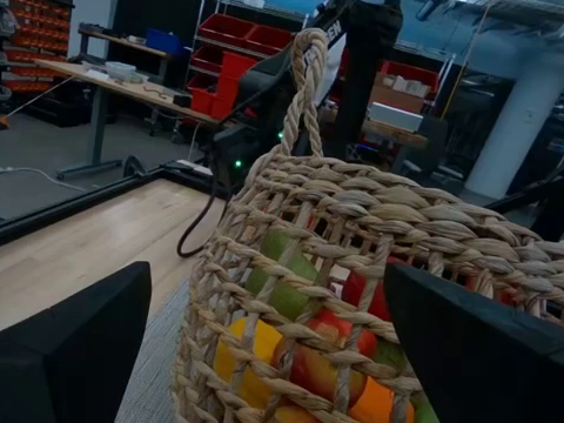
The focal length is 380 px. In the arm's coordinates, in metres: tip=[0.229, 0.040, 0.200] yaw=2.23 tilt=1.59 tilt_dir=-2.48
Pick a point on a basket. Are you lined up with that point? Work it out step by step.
Basket: pixel (272, 263)
Where the gripper would land, going straight down: below the image
Offset right in the image ≈ 0.017 m
Offset up in the image ≈ 0.082 m
Image right, in the arm's axes = (cos(yaw), sin(yaw)) = (cos(2.23), sin(2.23)) = (-0.612, 0.790)
Image up, in the arm's axes = (-sin(yaw), cos(yaw)) = (-0.790, -0.612)
Move = offset right * image right + offset up * image up = 0.017 * (-0.612, 0.790) + 0.082 * (-0.790, -0.612) = (-0.075, -0.037) m
New position = tip + move = (0.229, 0.040) + (-0.075, -0.037) = (0.154, 0.003) m
Distance to move = sqrt((-0.075)^2 + (-0.037)^2) = 0.084 m
Lined up (within 0.02 m)? 0.084 >= 0.02, so no
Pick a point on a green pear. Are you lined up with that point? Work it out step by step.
Green pear: pixel (289, 300)
Where the gripper would land, going straight down: below the image
Offset right in the image ≈ 0.027 m
Offset up in the image ≈ 0.066 m
Image right, in the arm's axes = (cos(yaw), sin(yaw)) = (cos(2.23), sin(2.23)) = (-0.612, 0.790)
Image up, in the arm's axes = (-sin(yaw), cos(yaw)) = (-0.790, -0.612)
Move = offset right * image right + offset up * image up = 0.027 * (-0.612, 0.790) + 0.066 * (-0.790, -0.612) = (-0.069, -0.019) m
New position = tip + move = (0.229, 0.040) + (-0.069, -0.019) = (0.160, 0.021) m
Distance to move = sqrt((-0.069)^2 + (-0.019)^2) = 0.072 m
Lined up (within 0.02 m)? 0.072 >= 0.02, so no
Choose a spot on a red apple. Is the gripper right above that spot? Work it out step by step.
Red apple: pixel (355, 283)
Where the gripper would land, going straight down: below the image
Offset right in the image ≈ 0.054 m
Offset up in the image ≈ 0.063 m
Image right, in the arm's axes = (cos(yaw), sin(yaw)) = (cos(2.23), sin(2.23)) = (-0.612, 0.790)
Image up, in the arm's axes = (-sin(yaw), cos(yaw)) = (-0.790, -0.612)
Move = offset right * image right + offset up * image up = 0.054 * (-0.612, 0.790) + 0.063 * (-0.790, -0.612) = (-0.083, 0.004) m
New position = tip + move = (0.229, 0.040) + (-0.083, 0.004) = (0.146, 0.044) m
Distance to move = sqrt((-0.083)^2 + 0.004^2) = 0.083 m
Lined up (within 0.02 m)? 0.083 >= 0.02, so no
